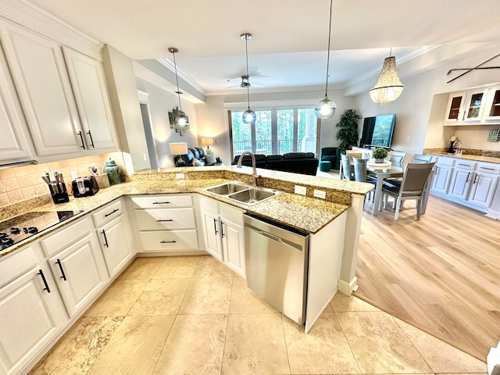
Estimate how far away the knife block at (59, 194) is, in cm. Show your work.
Endpoints: (56, 182), (61, 203)
Physical size ~ 20.3 cm
Size in the image = sqrt((61 - 56)**2 + (203 - 182)**2) = 22 px
Focal length ~ 200 px
Depth = focal length * physical size / size in the image = 200 * 20.3 / 22 = 184.5 cm
